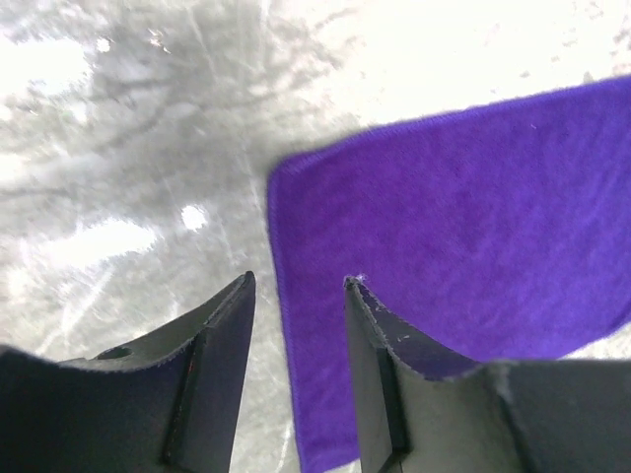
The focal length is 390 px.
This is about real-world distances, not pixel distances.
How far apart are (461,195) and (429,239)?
39mm

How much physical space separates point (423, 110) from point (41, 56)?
199 millimetres

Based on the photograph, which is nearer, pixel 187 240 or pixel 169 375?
pixel 169 375

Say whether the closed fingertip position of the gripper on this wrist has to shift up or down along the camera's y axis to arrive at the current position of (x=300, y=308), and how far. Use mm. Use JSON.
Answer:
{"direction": "down", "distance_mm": 29}

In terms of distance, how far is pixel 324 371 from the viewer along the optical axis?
0.948 ft

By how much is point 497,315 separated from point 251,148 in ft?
0.904

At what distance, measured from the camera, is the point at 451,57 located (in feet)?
0.769

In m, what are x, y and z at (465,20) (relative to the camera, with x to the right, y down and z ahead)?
(0.091, -0.131, 0.229)

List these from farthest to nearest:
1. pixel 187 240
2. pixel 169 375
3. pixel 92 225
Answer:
pixel 187 240
pixel 92 225
pixel 169 375

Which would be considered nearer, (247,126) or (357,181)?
(247,126)

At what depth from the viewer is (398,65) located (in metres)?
0.222

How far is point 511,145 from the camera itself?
0.279 m

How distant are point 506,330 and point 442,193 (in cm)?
18.1

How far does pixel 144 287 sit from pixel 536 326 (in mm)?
371

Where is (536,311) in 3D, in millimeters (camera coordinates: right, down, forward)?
(220, 72, 378)

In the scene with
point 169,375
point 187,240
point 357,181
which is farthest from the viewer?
point 357,181

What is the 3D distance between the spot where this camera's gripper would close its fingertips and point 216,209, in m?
0.084

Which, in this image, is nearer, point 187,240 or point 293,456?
point 187,240

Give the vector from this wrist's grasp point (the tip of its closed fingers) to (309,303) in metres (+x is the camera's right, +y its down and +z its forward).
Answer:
(0.003, 0.025, 0.109)

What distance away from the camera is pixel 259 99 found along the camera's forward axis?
0.198 metres

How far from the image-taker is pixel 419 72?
229mm

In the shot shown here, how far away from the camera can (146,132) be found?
7.18 inches

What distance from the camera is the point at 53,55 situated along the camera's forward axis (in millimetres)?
158

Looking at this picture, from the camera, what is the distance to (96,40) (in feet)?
0.530

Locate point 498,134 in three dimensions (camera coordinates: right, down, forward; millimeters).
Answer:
(130, -74, 270)

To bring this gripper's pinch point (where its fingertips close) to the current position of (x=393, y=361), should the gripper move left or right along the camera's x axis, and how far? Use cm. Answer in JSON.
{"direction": "right", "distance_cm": 2.1}

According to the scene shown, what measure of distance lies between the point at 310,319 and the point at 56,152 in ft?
0.570
